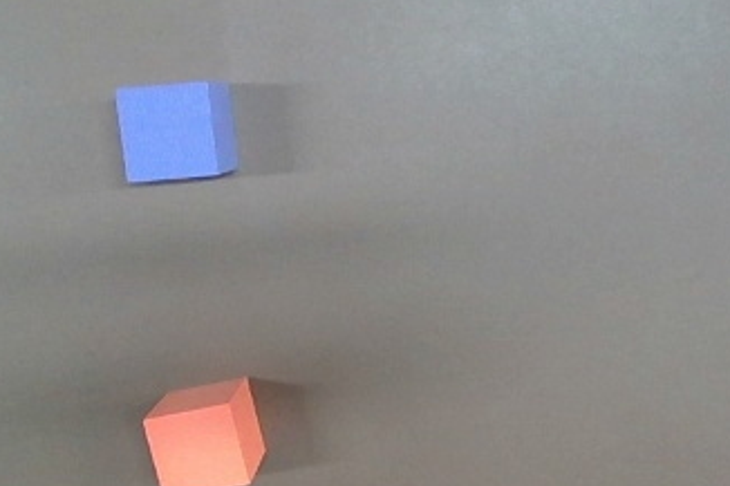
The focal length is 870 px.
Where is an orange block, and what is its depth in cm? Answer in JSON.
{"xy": [202, 428], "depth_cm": 58.5}
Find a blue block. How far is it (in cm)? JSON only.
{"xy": [175, 126], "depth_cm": 54.1}
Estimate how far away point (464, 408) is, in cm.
64.2
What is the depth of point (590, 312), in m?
0.624
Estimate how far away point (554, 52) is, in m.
0.588
